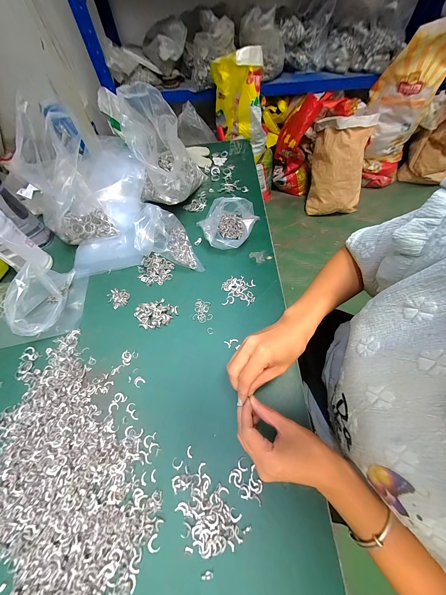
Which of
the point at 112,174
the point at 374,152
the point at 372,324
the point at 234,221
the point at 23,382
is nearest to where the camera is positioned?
the point at 372,324

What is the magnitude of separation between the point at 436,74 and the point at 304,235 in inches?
39.57

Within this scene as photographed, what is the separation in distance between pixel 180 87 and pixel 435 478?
81.48 inches

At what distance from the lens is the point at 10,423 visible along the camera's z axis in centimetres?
33.5

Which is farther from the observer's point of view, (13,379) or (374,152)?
(374,152)

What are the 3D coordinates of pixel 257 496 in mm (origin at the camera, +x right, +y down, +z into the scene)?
(44, 251, 280)

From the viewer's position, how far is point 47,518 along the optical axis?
0.277 meters

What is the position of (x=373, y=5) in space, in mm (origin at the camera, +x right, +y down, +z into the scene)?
(822, -1596, 1214)

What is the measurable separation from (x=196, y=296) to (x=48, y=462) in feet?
1.023

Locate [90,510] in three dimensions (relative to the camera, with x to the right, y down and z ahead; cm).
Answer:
(-16.5, 26.6, 27.8)

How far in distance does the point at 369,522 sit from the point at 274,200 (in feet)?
6.006

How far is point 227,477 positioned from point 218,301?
0.263 m

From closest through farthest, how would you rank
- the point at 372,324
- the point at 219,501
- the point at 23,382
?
the point at 372,324 → the point at 219,501 → the point at 23,382

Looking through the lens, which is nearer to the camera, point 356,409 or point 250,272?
point 356,409

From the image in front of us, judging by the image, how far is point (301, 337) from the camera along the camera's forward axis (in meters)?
0.286

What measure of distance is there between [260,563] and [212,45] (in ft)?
6.789

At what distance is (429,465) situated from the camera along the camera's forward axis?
180 millimetres

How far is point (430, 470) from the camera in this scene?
0.586 feet

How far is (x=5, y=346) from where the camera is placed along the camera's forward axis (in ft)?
1.313

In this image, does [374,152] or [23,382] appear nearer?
[23,382]

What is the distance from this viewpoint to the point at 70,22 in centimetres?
113.9

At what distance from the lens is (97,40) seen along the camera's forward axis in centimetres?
125.6

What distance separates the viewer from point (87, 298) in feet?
1.454
